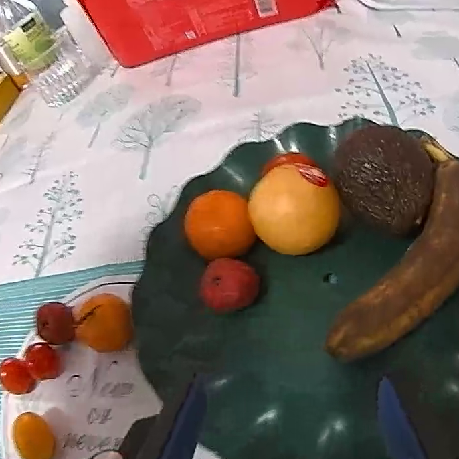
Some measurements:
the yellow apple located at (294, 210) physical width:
5.6 centimetres
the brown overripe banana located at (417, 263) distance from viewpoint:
20.7 centimetres
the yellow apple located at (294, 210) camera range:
22.5 centimetres
